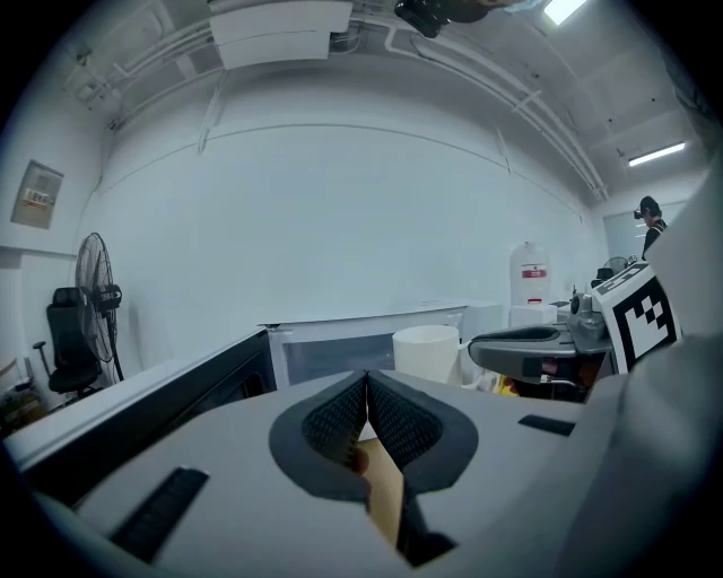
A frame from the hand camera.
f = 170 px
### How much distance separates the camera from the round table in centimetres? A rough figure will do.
Not in this picture.

